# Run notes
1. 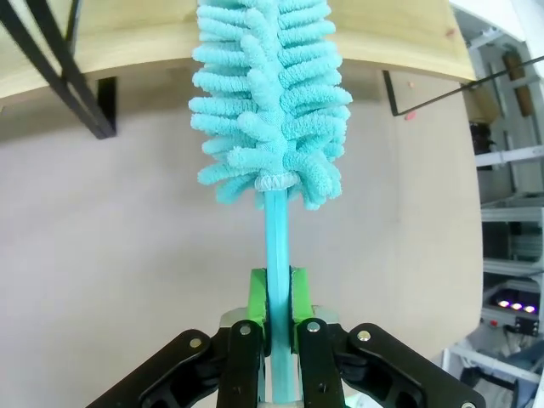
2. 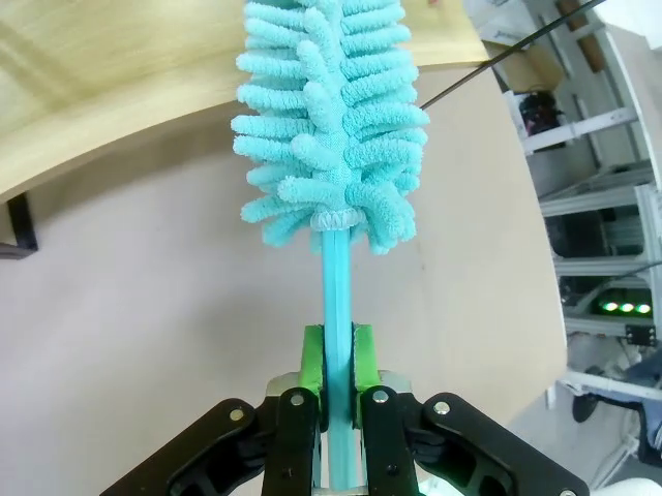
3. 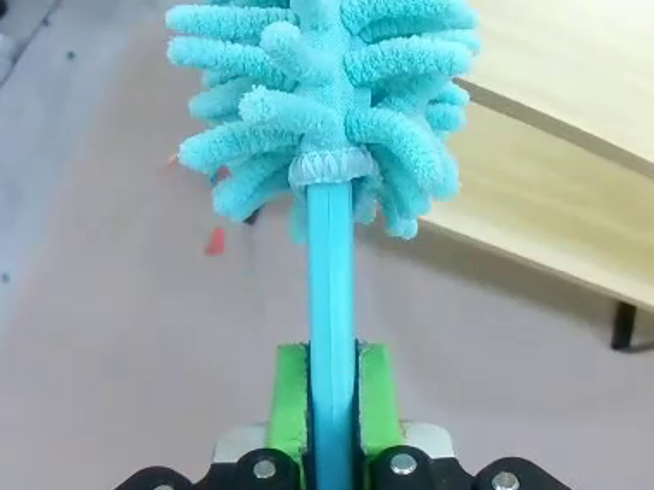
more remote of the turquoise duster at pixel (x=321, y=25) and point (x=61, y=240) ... Point (x=61, y=240)
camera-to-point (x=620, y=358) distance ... 60 cm
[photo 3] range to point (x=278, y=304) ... 57 cm
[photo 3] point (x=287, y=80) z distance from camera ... 12 cm
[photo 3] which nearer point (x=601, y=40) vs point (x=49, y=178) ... Point (x=601, y=40)
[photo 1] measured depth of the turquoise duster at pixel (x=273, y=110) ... 11 cm
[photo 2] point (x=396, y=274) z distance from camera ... 39 cm
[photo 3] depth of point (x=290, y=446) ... 11 cm
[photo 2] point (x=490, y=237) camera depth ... 44 cm
